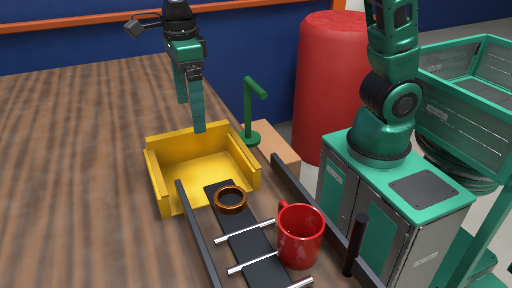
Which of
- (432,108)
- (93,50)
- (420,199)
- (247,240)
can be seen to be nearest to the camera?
(247,240)

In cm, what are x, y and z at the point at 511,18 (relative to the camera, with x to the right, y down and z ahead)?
(384.1, -188.6, 498.6)

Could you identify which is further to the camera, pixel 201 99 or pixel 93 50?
pixel 93 50

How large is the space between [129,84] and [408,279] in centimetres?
109.6

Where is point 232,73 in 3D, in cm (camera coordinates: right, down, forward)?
(-14.8, -44.4, 208.9)

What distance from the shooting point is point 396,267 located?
0.881 m

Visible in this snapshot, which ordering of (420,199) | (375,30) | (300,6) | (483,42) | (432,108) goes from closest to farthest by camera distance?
(375,30), (420,199), (432,108), (483,42), (300,6)

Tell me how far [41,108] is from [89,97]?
0.142m

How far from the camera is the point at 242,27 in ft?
6.408

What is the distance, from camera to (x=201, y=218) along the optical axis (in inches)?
26.71

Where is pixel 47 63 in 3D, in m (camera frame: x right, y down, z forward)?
(-1.027, -0.397, 1.635)

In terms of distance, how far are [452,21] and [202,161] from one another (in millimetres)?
5007

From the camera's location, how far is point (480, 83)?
120.4 centimetres

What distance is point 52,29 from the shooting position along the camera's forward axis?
5.142 ft

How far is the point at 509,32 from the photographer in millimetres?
4432

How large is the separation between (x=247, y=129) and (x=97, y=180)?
1.251ft

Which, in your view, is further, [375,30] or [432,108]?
[432,108]

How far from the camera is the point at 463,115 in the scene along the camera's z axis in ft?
2.740

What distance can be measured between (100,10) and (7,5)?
37.1 cm

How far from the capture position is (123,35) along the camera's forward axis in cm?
170.9

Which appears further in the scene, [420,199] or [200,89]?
[420,199]

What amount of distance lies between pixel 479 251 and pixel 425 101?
1.434 feet

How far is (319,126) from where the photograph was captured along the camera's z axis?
6.468 ft
